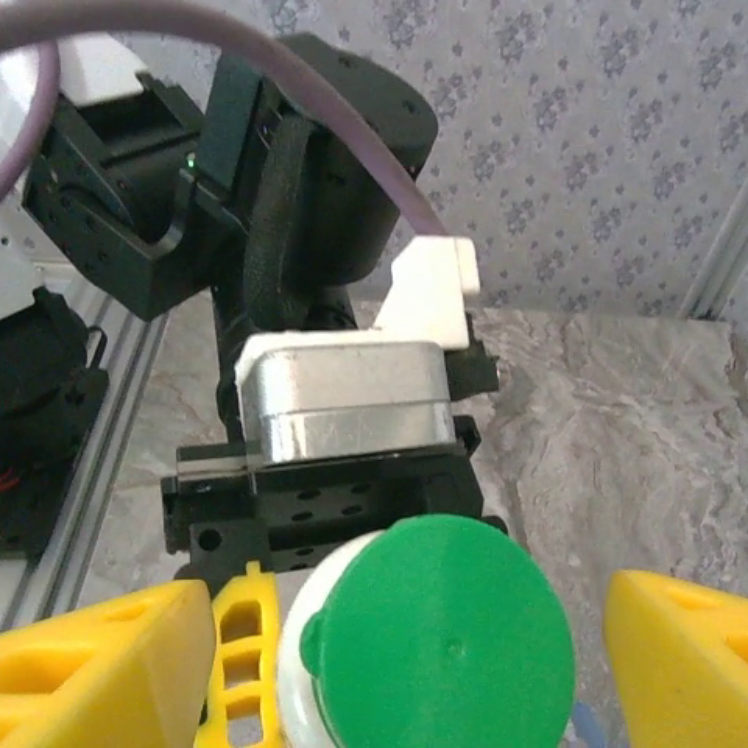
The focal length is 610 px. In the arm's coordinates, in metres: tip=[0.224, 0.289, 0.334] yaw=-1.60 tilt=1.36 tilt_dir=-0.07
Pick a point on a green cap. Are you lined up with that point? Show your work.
Green cap: pixel (440, 639)
Where the gripper would land if it went straight down: (409, 605)
Error right in the picture ≈ 0.005 m
Error up in the picture ≈ -0.004 m
Picture right, in the arm's axes = (cos(yaw), sin(yaw)) = (cos(-1.60), sin(-1.60)) = (-0.029, -1.000)
Picture up, in the arm's axes = (-sin(yaw), cos(yaw)) = (1.000, -0.029)
Move = error right × picture right + error up × picture up = 0.005 × (-0.029, -1.000) + (-0.004) × (1.000, -0.029) = (-0.004, -0.005) m
Goal = tip + move = (0.224, 0.289) + (-0.004, -0.005) = (0.220, 0.284) m
Length of the move = √((-0.004)² + (-0.005)²) = 0.006 m
Lined up (within 0.02 m)? 0.006 < 0.02, so yes
